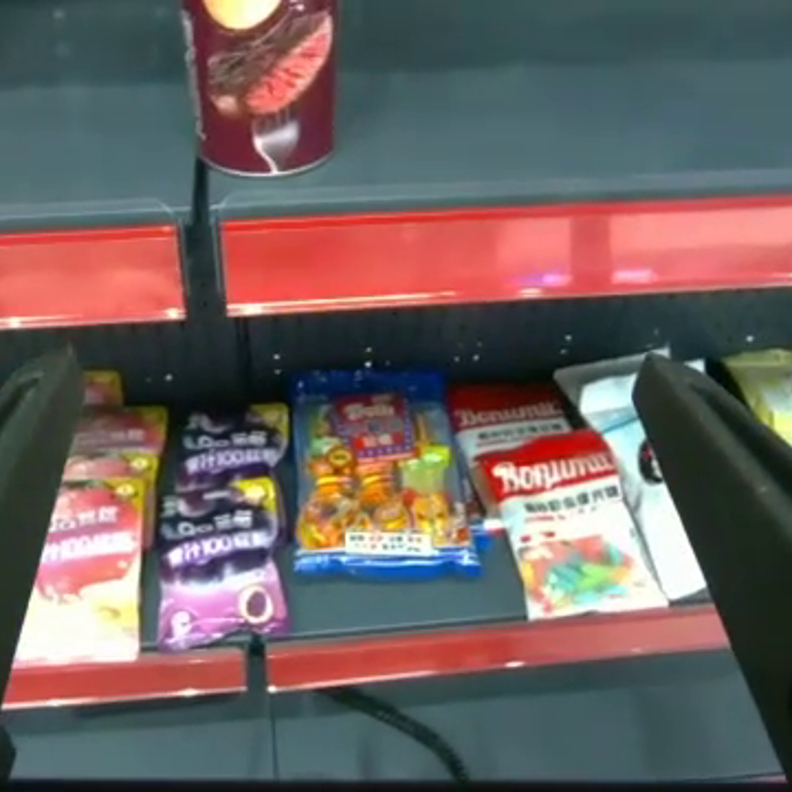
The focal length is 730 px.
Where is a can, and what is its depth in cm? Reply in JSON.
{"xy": [258, 40], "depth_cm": 28.1}
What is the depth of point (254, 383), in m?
0.78
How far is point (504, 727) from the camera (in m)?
0.94
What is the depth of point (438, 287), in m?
0.32
